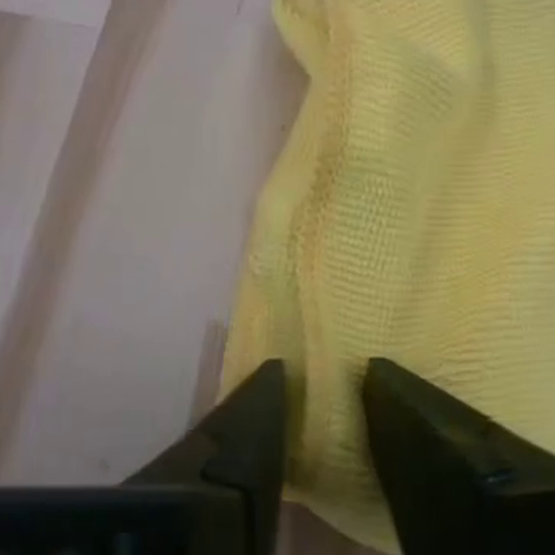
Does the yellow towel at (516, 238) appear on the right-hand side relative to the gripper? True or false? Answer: true
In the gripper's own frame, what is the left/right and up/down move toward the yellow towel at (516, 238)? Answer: 4.7 cm to the right, 2.4 cm up
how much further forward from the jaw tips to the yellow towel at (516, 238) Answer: 2.1 cm
